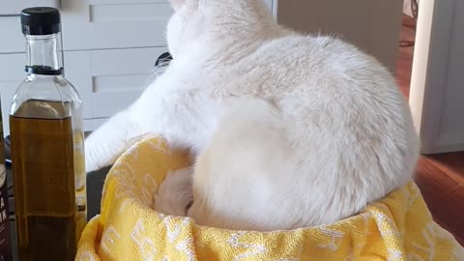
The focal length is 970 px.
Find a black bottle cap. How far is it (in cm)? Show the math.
Position in the image: (41, 20)
Edge pixels: (21, 21), (60, 20)
Span in the image = sqrt((60 - 21)**2 + (21 - 20)**2) = 39 px
True span ~ 3.2 cm
Depth = focal length * true span / span in the image = 970 * 3.2 / 39 = 79.6 cm
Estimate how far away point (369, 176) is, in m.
0.913
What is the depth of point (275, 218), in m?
0.906
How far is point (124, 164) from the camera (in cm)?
94.7
